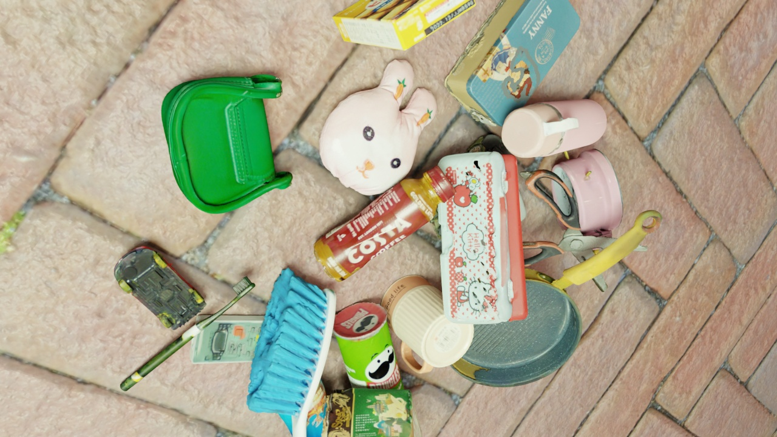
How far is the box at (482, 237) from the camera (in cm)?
67.5
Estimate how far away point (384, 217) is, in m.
0.618
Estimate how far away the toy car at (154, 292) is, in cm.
58.4
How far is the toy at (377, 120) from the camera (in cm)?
63.9
